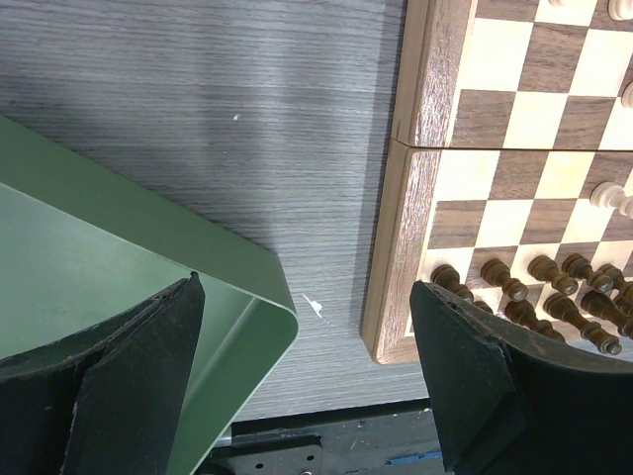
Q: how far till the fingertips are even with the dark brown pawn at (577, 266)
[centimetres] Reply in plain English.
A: Projected onto the approach axis, the distance from the fingertips to the dark brown pawn at (577, 266) comes to 5.8cm.
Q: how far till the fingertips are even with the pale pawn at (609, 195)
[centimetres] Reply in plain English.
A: Projected onto the approach axis, the distance from the fingertips to the pale pawn at (609, 195) comes to 7.6cm.
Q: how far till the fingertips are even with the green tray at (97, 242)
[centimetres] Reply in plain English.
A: Projected onto the approach axis, the distance from the fingertips to the green tray at (97, 242) comes to 4.9cm.
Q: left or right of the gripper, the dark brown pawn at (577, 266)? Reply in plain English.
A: Relative to the gripper, the dark brown pawn at (577, 266) is on the right.
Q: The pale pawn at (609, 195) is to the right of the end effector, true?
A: yep
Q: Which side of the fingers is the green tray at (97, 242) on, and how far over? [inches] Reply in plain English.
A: The arm's lateral step to align the jaws with the green tray at (97, 242) is 4.4in left.
